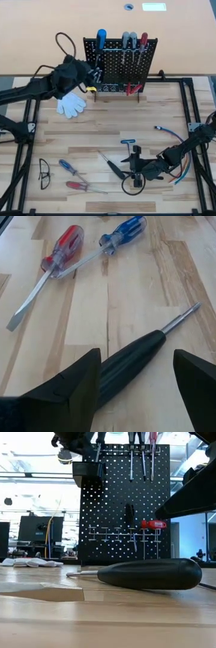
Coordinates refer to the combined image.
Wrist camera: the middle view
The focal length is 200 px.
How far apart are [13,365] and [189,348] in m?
0.179

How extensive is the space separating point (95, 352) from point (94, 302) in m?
0.151

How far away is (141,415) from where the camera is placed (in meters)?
0.162

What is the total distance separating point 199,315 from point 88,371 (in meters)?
0.196

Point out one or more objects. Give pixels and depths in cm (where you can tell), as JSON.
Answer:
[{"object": "black screwdriver", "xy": [132, 357], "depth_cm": 17.2}, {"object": "clear red-handled flat screwdriver", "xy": [48, 270]}]

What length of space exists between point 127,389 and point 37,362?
0.296ft

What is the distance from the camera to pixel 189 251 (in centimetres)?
31.7

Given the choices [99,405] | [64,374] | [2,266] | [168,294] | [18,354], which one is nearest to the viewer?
[64,374]

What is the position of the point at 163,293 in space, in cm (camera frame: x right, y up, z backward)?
(7.4, 4.0, -25.4)

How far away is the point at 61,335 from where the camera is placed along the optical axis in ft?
0.697

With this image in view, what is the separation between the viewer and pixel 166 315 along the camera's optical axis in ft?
0.757

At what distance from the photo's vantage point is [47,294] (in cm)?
25.1

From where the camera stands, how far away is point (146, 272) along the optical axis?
0.282 metres

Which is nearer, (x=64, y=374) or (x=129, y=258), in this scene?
(x=64, y=374)

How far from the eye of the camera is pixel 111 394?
157 mm

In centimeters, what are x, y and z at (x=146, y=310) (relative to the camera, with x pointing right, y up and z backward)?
(4.7, 1.6, -23.5)

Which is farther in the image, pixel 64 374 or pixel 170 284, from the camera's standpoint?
pixel 170 284

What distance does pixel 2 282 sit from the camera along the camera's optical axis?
0.264 metres
